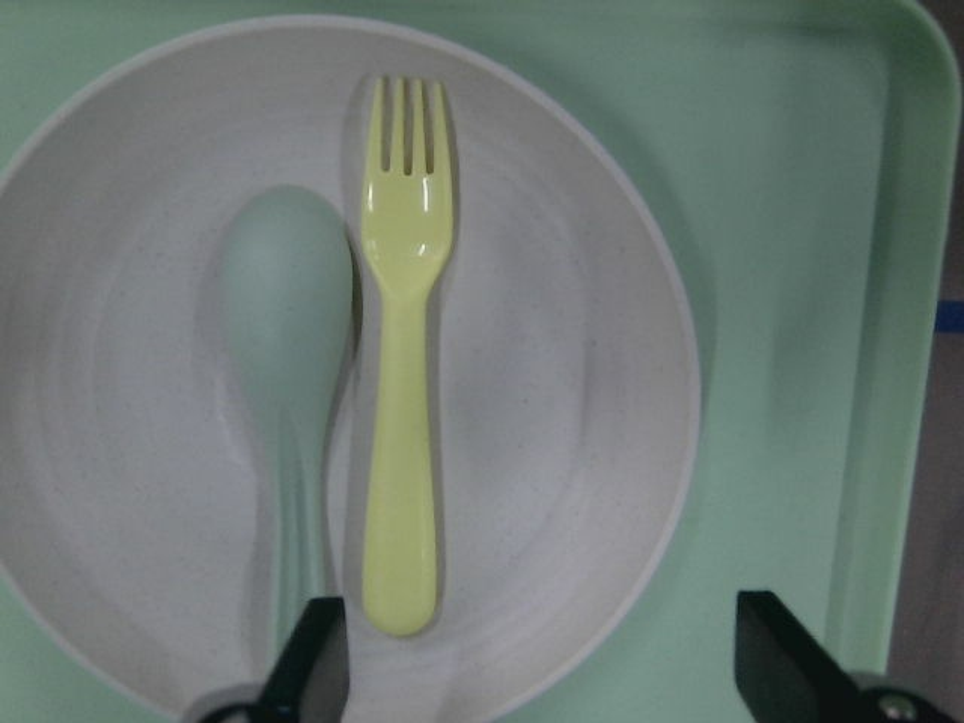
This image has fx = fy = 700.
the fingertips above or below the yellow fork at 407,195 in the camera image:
below
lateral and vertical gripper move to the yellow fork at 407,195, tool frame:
3.4 cm to the left, then 10.0 cm up
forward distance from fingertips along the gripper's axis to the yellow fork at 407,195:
4.3 cm
